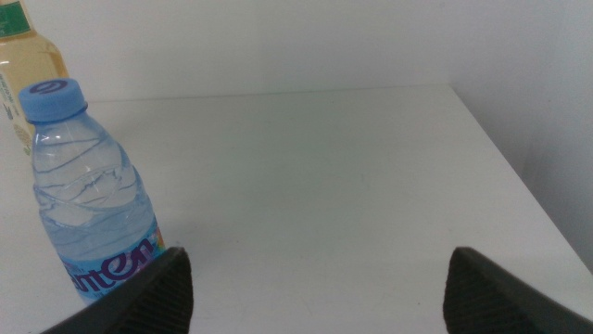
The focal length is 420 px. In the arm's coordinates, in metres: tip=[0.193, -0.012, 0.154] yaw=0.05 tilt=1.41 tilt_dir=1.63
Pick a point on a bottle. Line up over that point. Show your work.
Bottle: at (95, 207)
Where the gripper would land: below the picture
Gap right in the picture ≈ -0.128 m
Gap up in the picture ≈ 0.119 m
Picture right, in the arm's axes = (cos(yaw), sin(yaw)) = (cos(0.05), sin(0.05)) = (0.999, 0.050)
Picture up, in the arm's axes = (-sin(yaw), cos(yaw)) = (-0.050, 0.999)
Move = gap right × picture right + gap up × picture up = -0.128 × (0.999, 0.050) + 0.119 × (-0.050, 0.999) = (-0.134, 0.112) m
Target = tip + move = (0.193, -0.012) + (-0.134, 0.112) = (0.059, 0.100) m
Distance to move = √((-0.134)² + 0.112²) = 0.175 m
Already lined up (within 0.02 m)? 0.175 ≥ 0.02, so no
